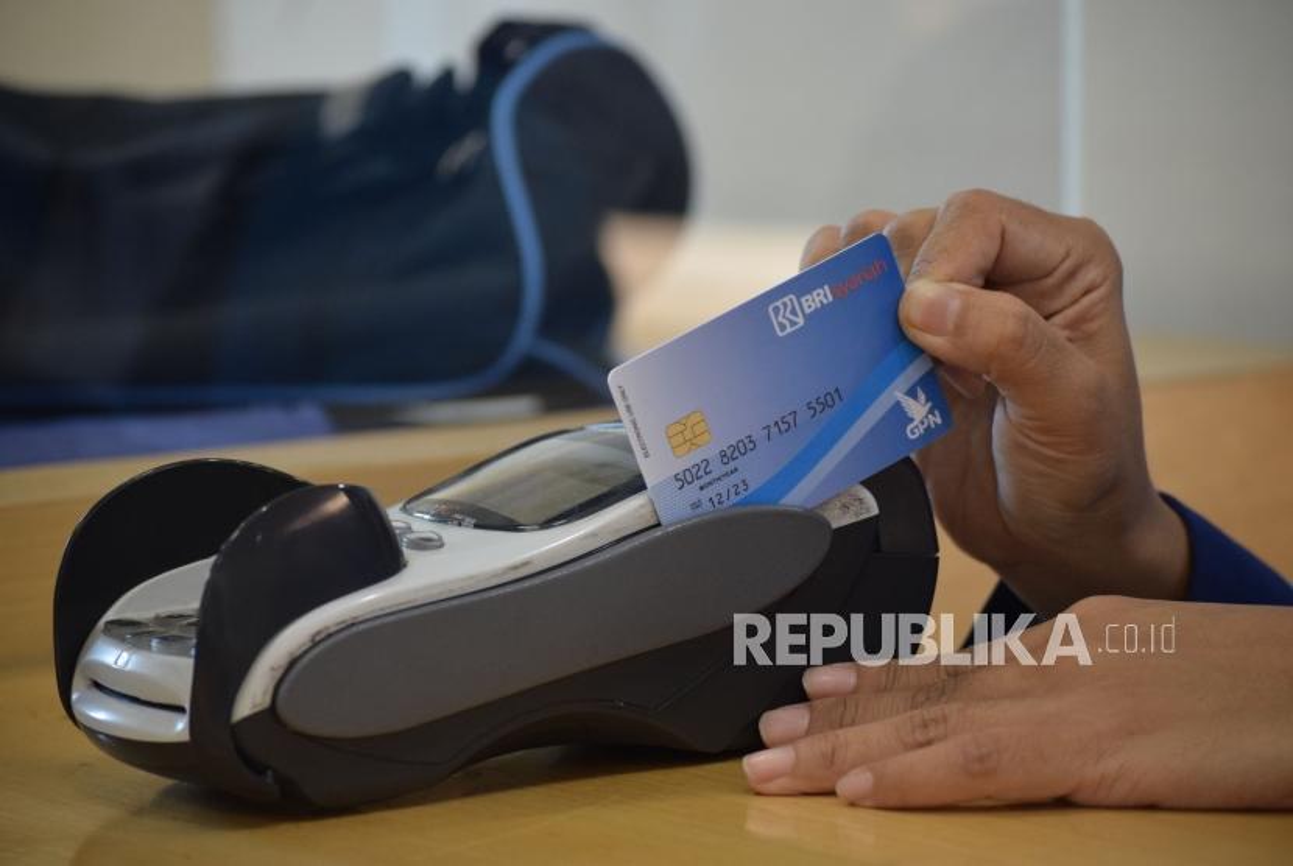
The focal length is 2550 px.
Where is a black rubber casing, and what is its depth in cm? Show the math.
Location: (362, 555)
Opposite edges: (56, 642), (929, 605)
Size in pixels = √((929 - 56)² + (642 - 605)²) = 874 px
True size ≈ 23.3 cm
Distance = focal length · true size / size in pixels = 2550 · 23.3 / 874 = 68.0 cm
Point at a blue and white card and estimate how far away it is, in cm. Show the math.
Location: (784, 394)
Opposite edges: (637, 457), (905, 338)
Size in pixels = √((905 - 637)² + (457 - 338)²) = 293 px
True size ≈ 8.2 cm
Distance = focal length · true size / size in pixels = 2550 · 8.2 / 293 = 71.4 cm
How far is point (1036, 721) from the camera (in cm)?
68.5
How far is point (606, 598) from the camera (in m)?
0.686
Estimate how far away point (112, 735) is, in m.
0.667
